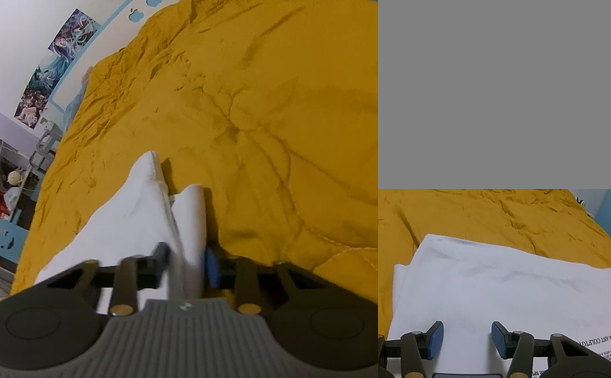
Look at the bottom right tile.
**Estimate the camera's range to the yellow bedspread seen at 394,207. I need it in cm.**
36.8

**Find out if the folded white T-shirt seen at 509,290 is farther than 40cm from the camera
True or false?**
False

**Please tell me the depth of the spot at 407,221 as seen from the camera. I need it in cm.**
33.0

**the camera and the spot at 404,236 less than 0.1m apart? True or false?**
False

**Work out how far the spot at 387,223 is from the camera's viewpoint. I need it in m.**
0.308

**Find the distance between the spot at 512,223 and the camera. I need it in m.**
0.493

